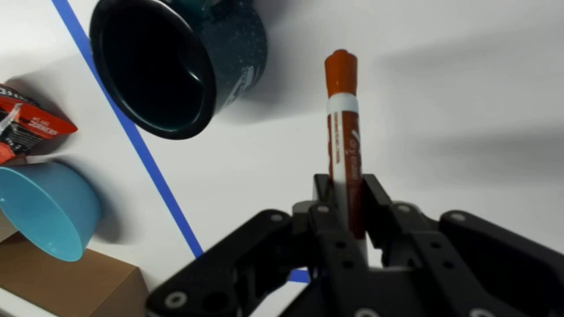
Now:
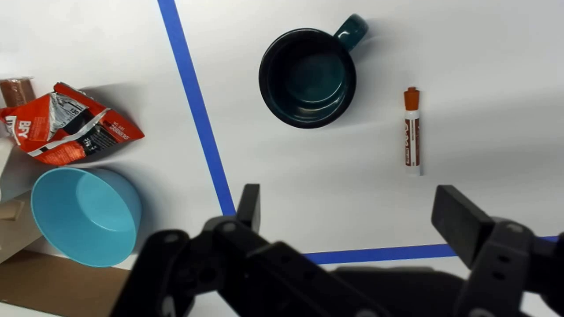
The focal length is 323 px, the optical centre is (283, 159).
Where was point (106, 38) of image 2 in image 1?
[6, 20]
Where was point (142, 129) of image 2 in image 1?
[73, 121]
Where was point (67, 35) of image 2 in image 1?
out of view
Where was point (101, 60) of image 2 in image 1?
[13, 46]
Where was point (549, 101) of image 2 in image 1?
out of view
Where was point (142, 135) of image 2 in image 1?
[74, 128]
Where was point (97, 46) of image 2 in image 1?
[3, 31]
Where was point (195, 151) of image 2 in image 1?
[125, 145]
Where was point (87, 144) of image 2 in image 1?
[11, 143]
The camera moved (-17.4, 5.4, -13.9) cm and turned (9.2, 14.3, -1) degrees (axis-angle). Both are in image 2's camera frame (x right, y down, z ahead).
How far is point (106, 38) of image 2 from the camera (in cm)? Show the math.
Same point in image 1: (6, 20)
Lens distortion: small
With the camera's turn undone = (6, 20) rotated by (-9.2, -14.3, 1) degrees = (-144, 40)
Parallax in x = -144 - 106 = -250 px
Pixels from centre = -144 - 283 = -427 px
Depth = (focal length * move right - pixels from centre * move ahead) / parallax = (323 * (-17.4) - (-427) * (-13.9)) / (-250) = (-5620.2 - 5935.3) / (-250) = -11555.5 / (-250) = 46.2 cm
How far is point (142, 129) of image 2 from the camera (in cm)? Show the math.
Same point in image 1: (73, 121)
Lens distortion: small
With the camera's turn undone = (73, 121) rotated by (-9.2, -14.3, 1) degrees = (-64, 165)
Parallax in x = -64 - 142 = -206 px
Pixels from centre = -64 - 283 = -347 px
Depth = (focal length * move right - pixels from centre * move ahead) / parallax = (323 * (-17.4) - (-347) * (-13.9)) / (-206) = (-5620.2 - 4823.3) / (-206) = -10443.5 / (-206) = 50.7 cm
